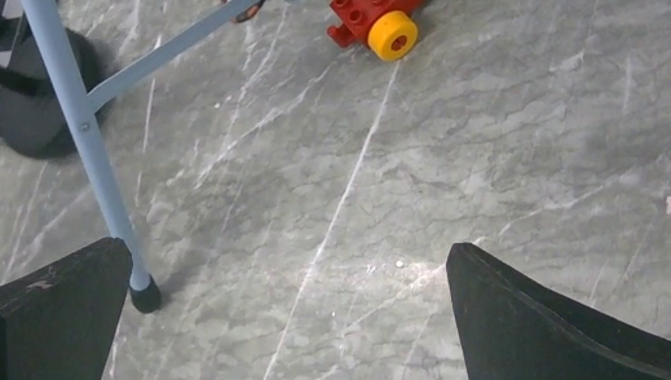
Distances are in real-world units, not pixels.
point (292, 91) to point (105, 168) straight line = 133 millimeters
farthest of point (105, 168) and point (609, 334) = Point (105, 168)
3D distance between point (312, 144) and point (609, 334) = 276 millimeters
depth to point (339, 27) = 332 millimeters
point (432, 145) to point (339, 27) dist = 90 millimeters
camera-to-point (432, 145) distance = 314 millimeters
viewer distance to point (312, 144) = 352 millimeters
